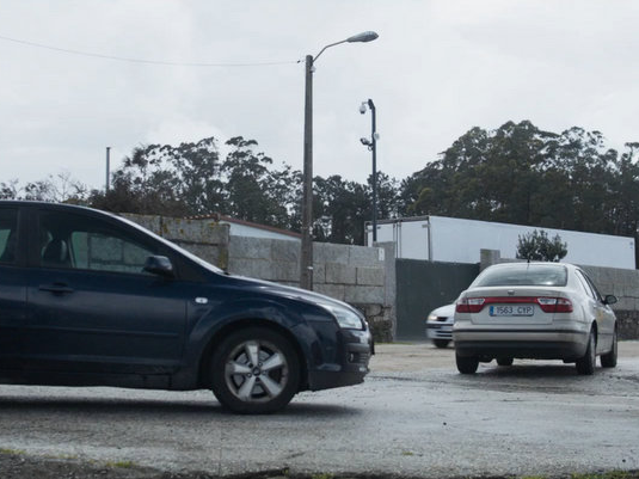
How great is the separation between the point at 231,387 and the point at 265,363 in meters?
0.29

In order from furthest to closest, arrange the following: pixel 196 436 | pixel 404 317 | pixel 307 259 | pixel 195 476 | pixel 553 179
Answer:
pixel 553 179 → pixel 404 317 → pixel 307 259 → pixel 196 436 → pixel 195 476

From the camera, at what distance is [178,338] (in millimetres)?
7337

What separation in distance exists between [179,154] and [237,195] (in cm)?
474

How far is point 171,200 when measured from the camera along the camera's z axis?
27208mm

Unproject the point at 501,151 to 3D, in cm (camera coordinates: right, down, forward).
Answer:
(1206, -588, 7114)

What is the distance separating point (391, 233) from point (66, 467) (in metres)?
36.8

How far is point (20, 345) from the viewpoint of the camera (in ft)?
23.7

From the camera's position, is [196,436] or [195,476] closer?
[195,476]

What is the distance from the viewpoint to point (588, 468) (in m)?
5.19

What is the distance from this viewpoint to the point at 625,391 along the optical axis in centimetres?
1125

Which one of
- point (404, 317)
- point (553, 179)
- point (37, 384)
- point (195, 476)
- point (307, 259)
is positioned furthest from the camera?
point (553, 179)

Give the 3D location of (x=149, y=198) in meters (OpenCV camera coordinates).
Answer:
(-4.13, -0.99, 25.87)

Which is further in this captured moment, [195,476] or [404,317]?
[404,317]

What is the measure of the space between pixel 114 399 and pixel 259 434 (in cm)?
245

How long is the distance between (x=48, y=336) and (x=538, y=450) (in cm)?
340

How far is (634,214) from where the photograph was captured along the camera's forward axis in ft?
253

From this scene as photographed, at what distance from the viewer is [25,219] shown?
7567 millimetres

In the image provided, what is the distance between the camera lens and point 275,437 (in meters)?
6.12

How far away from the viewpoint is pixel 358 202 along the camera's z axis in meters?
79.5

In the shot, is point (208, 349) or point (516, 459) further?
point (208, 349)

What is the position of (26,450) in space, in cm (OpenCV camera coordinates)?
(-140, 101, 509)

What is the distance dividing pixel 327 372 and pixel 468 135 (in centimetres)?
7016
